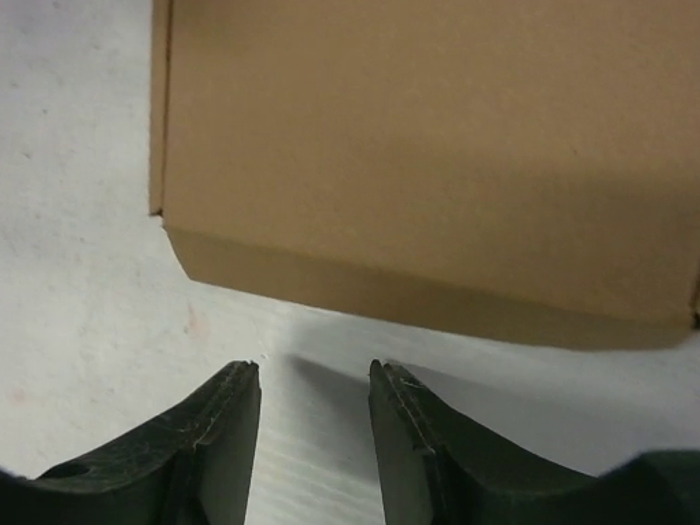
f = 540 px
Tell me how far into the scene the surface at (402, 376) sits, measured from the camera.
5.0 inches
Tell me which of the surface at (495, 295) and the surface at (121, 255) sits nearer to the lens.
The surface at (495, 295)
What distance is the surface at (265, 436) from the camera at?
6.6 inches
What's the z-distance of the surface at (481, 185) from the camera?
4.3 inches
